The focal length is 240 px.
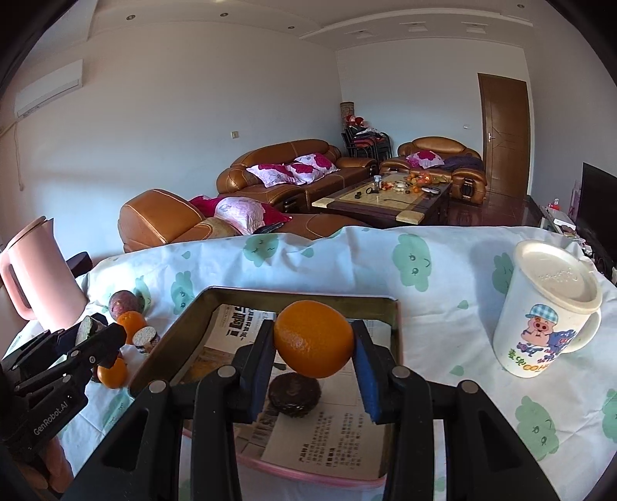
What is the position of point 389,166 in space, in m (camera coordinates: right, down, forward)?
(1.147, -1.444, 3.114)

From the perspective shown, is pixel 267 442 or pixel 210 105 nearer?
pixel 267 442

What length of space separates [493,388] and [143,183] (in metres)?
2.633

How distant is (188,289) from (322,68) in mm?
4596

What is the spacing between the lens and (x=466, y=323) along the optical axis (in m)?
0.200

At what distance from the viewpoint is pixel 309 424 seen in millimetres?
149

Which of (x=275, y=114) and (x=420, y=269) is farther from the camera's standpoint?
(x=275, y=114)

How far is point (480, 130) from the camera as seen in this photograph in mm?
2650

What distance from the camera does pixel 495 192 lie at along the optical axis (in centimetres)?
300.8

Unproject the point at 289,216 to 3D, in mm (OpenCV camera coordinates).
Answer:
(-154, -341, 1628)

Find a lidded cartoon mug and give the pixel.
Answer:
(548, 308)

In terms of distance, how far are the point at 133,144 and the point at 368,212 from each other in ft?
7.375

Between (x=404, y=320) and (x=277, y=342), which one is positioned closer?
(x=277, y=342)

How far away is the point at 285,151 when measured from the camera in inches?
110.61

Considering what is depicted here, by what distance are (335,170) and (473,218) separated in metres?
1.865

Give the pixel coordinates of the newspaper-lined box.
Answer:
(301, 295)

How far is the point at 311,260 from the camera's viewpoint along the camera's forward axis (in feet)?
0.838

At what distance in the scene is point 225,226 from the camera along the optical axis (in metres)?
1.153

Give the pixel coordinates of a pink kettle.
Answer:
(35, 278)

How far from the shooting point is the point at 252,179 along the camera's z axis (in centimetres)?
233.3
